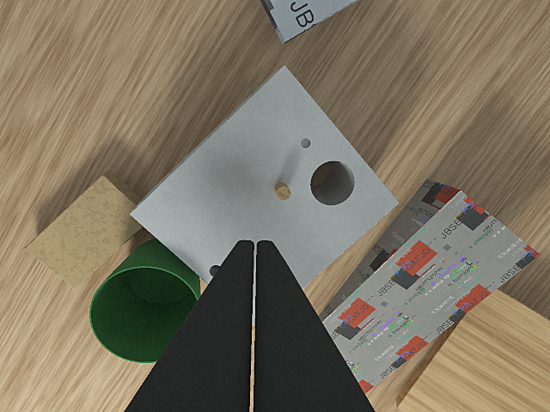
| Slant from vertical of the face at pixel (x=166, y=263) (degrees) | 4 deg |
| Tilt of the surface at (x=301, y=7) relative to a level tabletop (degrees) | 0 deg |
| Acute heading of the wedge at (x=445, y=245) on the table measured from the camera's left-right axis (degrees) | 54 deg |
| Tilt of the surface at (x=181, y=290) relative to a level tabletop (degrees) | 0 deg |
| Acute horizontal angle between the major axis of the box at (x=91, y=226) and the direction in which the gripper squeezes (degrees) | 43 deg |
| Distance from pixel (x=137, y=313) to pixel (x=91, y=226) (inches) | 3.2 inches |
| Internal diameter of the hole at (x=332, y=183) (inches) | 1.2 inches |
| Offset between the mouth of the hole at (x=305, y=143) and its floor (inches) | 0.2 inches |
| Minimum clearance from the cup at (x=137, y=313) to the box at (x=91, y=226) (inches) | 0.4 inches |
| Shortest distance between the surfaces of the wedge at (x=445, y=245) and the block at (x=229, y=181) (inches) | 1.6 inches |
